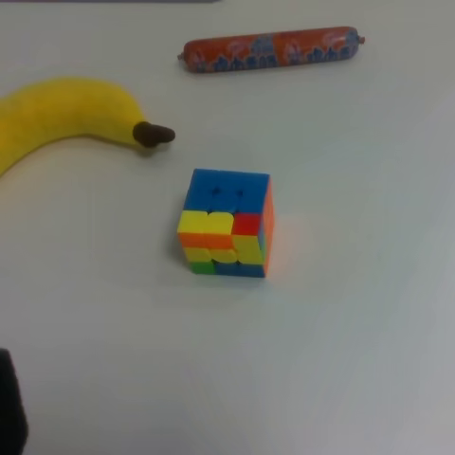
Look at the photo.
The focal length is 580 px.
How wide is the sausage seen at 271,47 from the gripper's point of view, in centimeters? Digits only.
4
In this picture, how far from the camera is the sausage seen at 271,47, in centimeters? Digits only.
62
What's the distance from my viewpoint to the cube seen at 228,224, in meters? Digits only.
0.40
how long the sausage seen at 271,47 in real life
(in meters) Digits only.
0.20
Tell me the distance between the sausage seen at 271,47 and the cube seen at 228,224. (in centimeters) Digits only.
29
